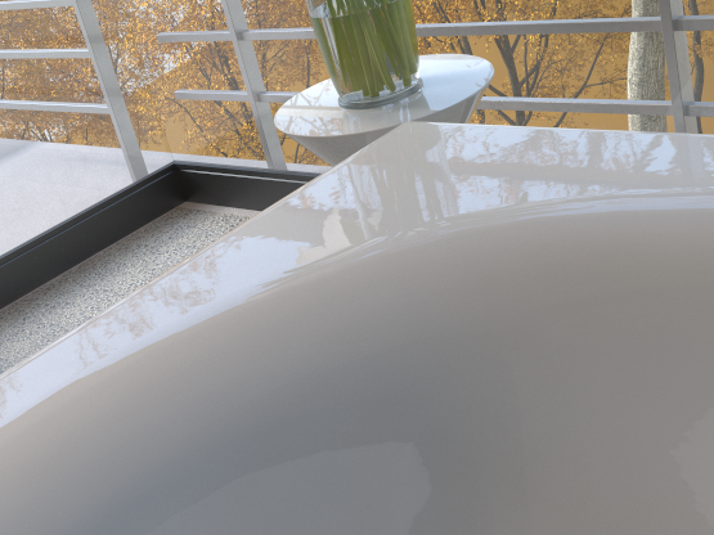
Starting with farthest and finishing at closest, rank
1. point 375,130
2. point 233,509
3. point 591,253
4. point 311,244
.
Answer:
1. point 375,130
2. point 311,244
3. point 591,253
4. point 233,509

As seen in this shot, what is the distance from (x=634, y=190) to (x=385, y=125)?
0.47m

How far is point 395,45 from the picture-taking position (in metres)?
1.47

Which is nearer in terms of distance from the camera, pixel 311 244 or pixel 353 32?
pixel 311 244

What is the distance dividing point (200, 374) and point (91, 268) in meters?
1.67

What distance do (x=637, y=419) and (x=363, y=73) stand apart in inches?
26.7

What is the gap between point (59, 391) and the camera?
0.93 m

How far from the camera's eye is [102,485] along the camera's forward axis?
0.87m

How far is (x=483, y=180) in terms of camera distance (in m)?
1.12

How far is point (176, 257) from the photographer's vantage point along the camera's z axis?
2.48m

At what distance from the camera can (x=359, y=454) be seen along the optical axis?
0.97 meters

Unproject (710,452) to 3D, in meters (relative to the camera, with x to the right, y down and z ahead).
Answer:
(0.29, 0.15, 0.94)

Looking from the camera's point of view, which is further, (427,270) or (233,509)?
(427,270)

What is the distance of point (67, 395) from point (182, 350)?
101 millimetres

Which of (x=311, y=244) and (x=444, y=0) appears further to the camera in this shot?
(x=444, y=0)

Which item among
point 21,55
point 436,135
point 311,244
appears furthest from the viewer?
point 21,55

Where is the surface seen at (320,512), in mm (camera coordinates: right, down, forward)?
(-30, 205, 958)

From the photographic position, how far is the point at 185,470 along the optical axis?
90cm

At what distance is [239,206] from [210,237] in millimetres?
149

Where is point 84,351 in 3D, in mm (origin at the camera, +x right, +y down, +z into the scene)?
(-236, 73, 983)

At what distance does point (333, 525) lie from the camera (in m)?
0.96

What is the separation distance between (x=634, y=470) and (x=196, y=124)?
53.3 meters

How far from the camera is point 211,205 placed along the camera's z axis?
2.73 m
